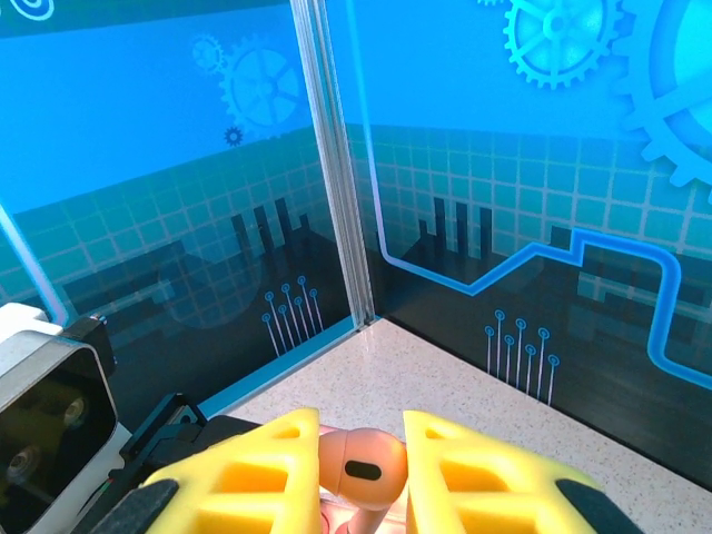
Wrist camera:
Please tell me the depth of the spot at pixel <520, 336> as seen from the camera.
659 mm.

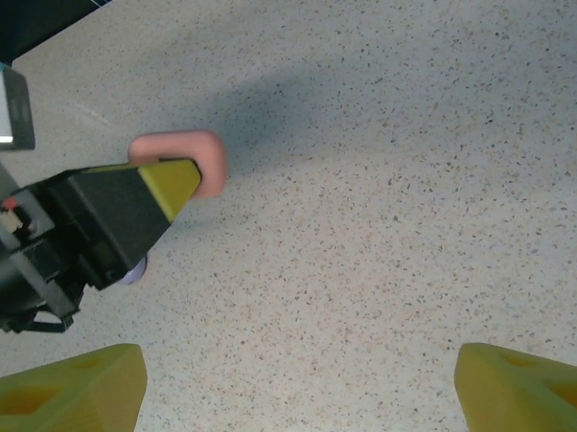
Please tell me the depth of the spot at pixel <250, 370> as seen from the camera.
341 mm.

